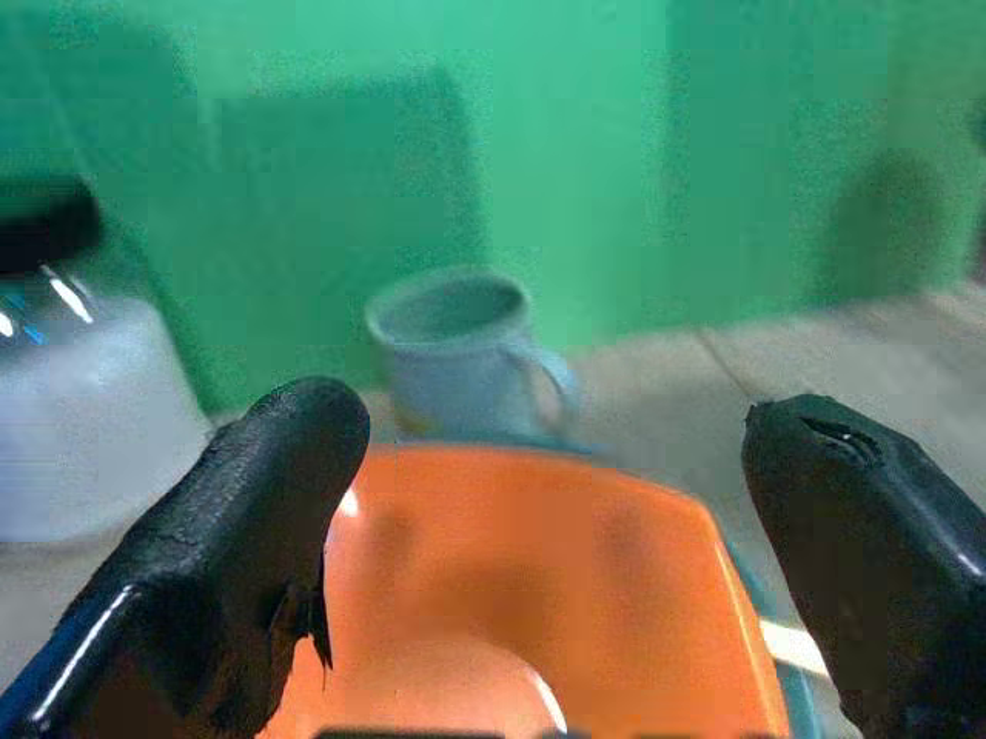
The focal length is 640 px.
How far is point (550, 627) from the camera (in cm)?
22.0
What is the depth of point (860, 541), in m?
0.072
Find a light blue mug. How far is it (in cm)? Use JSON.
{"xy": [481, 357], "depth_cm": 28.7}
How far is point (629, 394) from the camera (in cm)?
37.6
